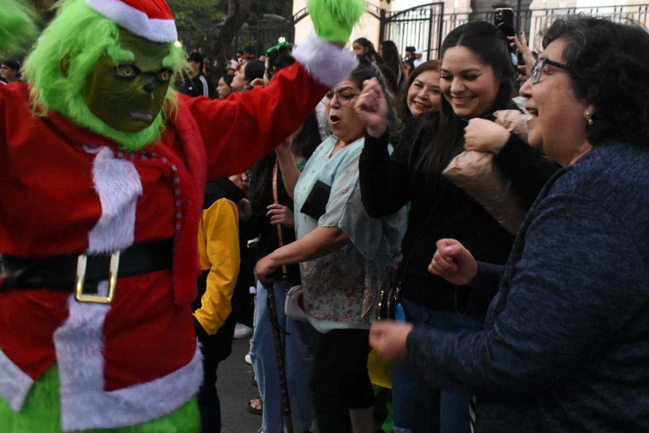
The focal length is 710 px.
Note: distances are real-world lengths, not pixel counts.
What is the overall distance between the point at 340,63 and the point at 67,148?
0.85 metres

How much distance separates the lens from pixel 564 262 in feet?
4.32

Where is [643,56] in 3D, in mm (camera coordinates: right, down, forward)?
(672, -337, 1477)

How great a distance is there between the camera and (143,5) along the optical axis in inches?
77.8

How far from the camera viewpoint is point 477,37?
2.49 m

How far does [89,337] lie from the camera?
1.89 metres

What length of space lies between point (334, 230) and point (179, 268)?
881 mm

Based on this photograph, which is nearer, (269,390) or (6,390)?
(6,390)

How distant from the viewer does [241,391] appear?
14.6 ft

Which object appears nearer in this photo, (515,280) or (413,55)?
(515,280)

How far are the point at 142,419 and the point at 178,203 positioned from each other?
0.60 metres

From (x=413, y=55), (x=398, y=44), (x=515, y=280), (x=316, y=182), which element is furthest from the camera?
(x=398, y=44)

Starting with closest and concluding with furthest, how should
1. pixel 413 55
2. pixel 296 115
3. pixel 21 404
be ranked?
pixel 21 404
pixel 296 115
pixel 413 55

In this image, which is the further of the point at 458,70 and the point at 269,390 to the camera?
the point at 269,390

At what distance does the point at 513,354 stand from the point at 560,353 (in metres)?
0.09

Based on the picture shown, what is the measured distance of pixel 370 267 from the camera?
289cm

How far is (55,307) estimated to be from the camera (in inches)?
74.0

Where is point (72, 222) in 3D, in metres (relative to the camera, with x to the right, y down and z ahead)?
(-0.65, 0.02, 1.86)

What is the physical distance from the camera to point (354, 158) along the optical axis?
2.88 meters

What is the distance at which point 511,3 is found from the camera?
708 inches

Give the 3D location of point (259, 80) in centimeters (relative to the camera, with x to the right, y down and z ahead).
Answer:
(-48, -100, 527)

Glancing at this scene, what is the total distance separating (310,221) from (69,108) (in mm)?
1306

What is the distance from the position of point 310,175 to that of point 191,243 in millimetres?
1066
